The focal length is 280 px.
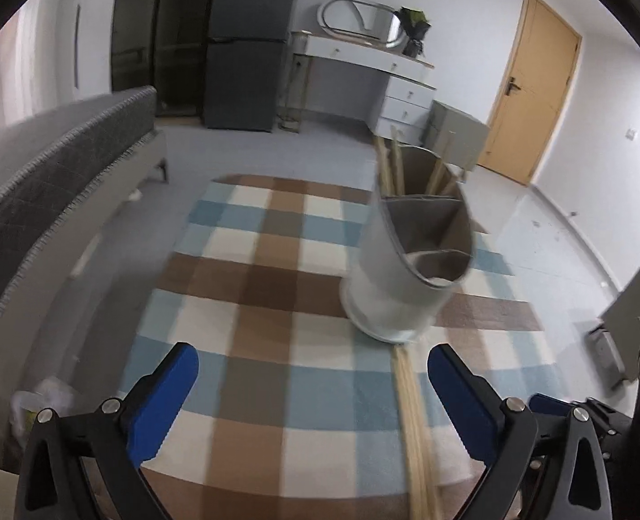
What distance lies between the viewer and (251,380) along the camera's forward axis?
231 mm

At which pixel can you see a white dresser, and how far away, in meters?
(383, 82), 1.593 meters

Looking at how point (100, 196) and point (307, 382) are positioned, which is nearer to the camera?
point (307, 382)

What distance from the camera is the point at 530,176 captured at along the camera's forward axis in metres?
2.379

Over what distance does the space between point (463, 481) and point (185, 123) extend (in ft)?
6.991

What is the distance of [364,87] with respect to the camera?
189.1cm

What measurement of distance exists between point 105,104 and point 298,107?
61.36 inches

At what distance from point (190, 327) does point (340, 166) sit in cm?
136.9

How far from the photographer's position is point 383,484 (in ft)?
0.580

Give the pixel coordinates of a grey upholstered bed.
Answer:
[34,198]

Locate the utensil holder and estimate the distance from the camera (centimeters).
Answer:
(407, 274), 21.6 centimeters

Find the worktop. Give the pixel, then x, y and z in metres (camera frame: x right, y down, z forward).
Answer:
[245, 323], at (-0.077, 0.066, 0.274)

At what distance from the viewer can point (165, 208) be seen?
92.2 centimetres

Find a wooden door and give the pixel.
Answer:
[532, 104]

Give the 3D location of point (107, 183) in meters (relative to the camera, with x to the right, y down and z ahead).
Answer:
(-0.610, -0.230, 0.607)

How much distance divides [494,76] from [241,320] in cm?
274.9

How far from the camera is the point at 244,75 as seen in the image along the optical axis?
4.452 feet

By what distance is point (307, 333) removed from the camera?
0.282 meters

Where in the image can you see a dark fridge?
(245, 45)

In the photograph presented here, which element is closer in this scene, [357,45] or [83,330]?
[83,330]

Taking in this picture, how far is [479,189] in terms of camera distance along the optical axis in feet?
5.883

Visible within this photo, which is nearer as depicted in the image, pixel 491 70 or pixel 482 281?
pixel 482 281

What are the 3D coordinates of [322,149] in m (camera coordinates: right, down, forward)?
(0.021, -0.669, 1.596)
